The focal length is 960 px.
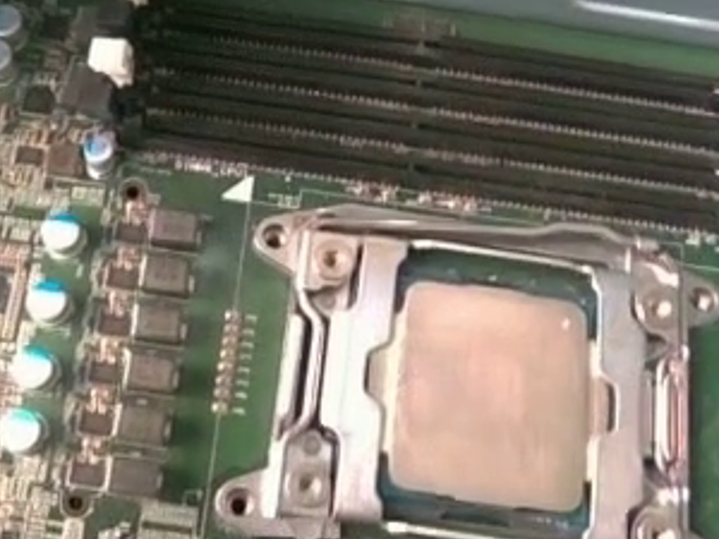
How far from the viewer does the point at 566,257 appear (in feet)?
0.701

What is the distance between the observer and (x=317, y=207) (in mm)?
209

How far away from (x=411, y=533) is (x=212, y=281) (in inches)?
2.54

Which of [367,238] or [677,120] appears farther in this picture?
[677,120]

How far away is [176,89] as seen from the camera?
0.684 ft

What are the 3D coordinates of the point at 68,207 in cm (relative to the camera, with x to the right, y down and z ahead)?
(-6.3, -1.3, 20.0)

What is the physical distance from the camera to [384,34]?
0.219 meters

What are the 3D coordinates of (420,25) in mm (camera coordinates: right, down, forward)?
(14, -57, 223)

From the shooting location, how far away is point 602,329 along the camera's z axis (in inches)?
8.09

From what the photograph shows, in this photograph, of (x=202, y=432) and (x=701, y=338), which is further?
(x=701, y=338)

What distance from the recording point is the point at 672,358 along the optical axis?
8.16 inches

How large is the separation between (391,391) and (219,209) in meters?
0.053

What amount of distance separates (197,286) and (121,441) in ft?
0.118

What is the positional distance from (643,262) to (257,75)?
0.094 meters

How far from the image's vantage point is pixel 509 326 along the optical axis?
0.201 m

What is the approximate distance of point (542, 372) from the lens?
0.200 metres

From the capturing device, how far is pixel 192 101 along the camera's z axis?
208 mm

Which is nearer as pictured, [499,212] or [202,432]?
[202,432]

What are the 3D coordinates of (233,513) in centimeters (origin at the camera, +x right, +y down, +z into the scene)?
(-2.5, 4.9, 19.2)

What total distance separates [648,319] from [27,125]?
0.460 feet

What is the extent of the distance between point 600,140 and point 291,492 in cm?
10.6
